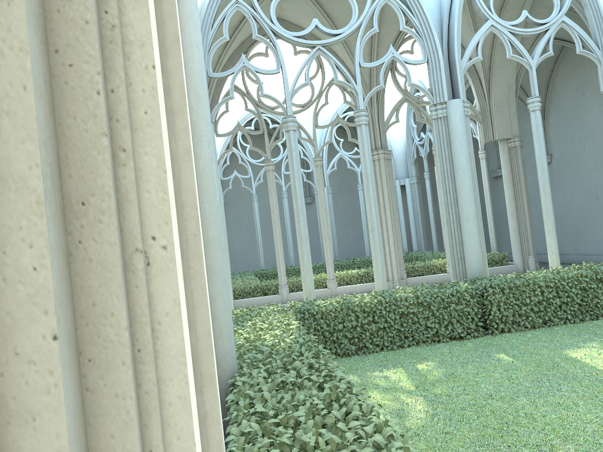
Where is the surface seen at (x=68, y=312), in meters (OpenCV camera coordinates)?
(-0.17, 0.06, 0.38)

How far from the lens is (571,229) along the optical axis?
18821 millimetres

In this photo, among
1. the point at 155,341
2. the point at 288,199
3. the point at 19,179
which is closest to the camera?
the point at 19,179

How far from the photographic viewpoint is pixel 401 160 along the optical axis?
23.1 metres

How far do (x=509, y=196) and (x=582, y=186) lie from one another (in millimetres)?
5364

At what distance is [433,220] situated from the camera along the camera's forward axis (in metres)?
20.7

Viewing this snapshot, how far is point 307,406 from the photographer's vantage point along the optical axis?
10.1 ft

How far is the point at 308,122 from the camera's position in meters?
23.6

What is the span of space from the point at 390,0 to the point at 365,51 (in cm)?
410

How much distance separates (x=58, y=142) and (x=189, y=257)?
0.45 m

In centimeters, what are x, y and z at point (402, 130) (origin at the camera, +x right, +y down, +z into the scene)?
(456, -432, 2357)

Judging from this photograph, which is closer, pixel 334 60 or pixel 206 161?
pixel 206 161

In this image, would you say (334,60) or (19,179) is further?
(334,60)

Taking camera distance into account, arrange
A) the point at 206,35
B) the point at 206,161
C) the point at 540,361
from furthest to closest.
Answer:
1. the point at 206,35
2. the point at 540,361
3. the point at 206,161

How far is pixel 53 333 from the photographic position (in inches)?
13.8

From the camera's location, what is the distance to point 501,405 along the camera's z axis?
5.13 m

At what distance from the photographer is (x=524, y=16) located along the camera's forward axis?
965 cm

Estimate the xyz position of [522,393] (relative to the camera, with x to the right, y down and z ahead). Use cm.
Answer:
(227, 172, 537)

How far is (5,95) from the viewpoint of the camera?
0.35 meters

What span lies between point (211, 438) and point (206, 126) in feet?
11.9

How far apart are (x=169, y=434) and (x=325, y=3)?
13168mm

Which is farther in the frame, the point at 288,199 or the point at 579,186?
the point at 288,199

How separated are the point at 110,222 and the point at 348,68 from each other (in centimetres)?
1421
